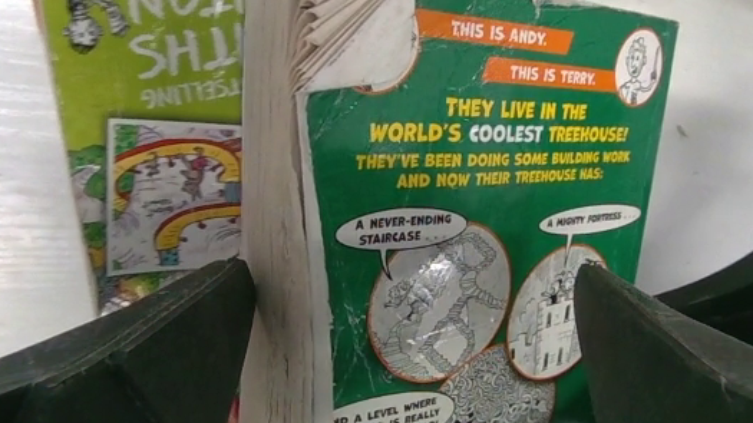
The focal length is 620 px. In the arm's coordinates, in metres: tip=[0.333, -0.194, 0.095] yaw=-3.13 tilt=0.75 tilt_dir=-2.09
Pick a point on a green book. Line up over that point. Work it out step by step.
Green book: pixel (455, 101)
Where the gripper would land: (406, 269)
Offset right in the image ~ 0.012 m
Offset up in the image ~ 0.040 m
Image right, in the arm's axes = (cos(yaw), sin(yaw)) = (cos(-3.13), sin(-3.13)) = (-1.000, -0.012)
Image up, in the arm's axes = (-sin(yaw), cos(yaw)) = (0.012, -1.000)
Move = offset right * image right + offset up * image up = 0.012 * (-1.000, -0.012) + 0.040 * (0.012, -1.000) = (-0.012, -0.040) m
New position = tip + move = (0.333, -0.194) + (-0.012, -0.040) = (0.321, -0.234) m
Distance to move = sqrt((-0.012)**2 + (-0.040)**2) = 0.042 m
Lined up already (within 0.02 m)? 0.042 >= 0.02, so no
